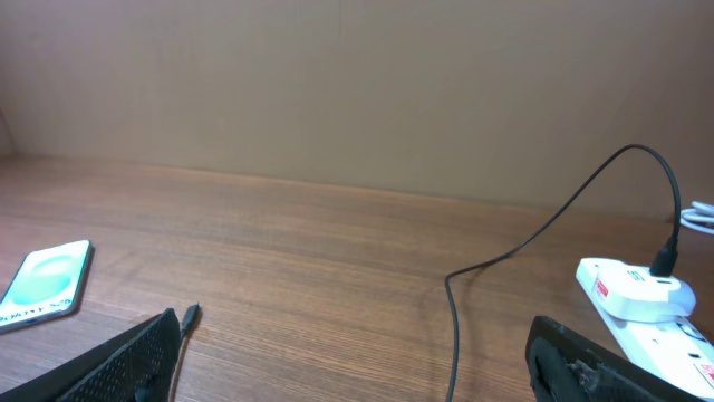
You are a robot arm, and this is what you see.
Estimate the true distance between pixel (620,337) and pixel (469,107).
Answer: approximately 35.6 centimeters
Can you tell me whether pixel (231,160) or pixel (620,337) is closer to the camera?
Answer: pixel (620,337)
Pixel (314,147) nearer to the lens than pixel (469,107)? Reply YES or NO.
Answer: NO
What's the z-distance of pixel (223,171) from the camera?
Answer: approximately 72.7 centimeters
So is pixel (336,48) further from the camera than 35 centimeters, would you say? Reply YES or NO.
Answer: YES
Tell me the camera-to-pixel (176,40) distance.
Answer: approximately 63.3 centimeters
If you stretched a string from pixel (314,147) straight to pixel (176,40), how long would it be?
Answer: approximately 30.5 centimeters
